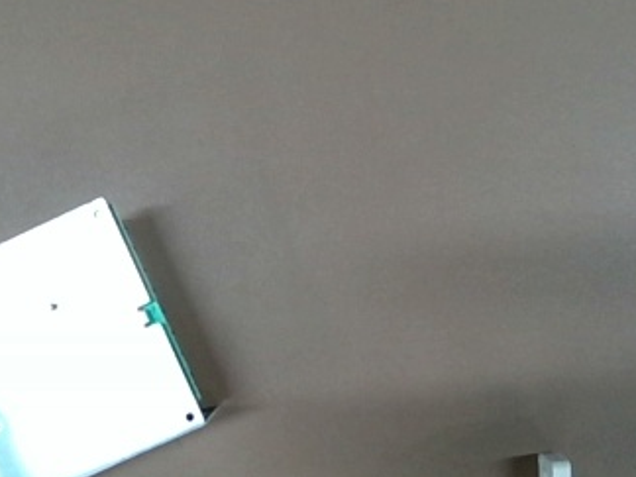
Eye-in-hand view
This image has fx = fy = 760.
[request] What's the depth to the spot at pixel (493, 460) in mm?
[reply] ~329 mm
[request] In this image, which is closer: the spot at pixel (101, 81) or the spot at pixel (101, 438)?
[reply] The spot at pixel (101, 438)
[request] What's the camera depth reading for the spot at pixel (509, 163) in mm?
[reply] ~335 mm
[request] Is the spot at pixel (346, 122) at less than 140 mm from the camera? Write 1 for yes and 0 for no.
[reply] 0
[request] From this vantage point, how far off is the spot at pixel (267, 120) in mm?
[reply] ~336 mm
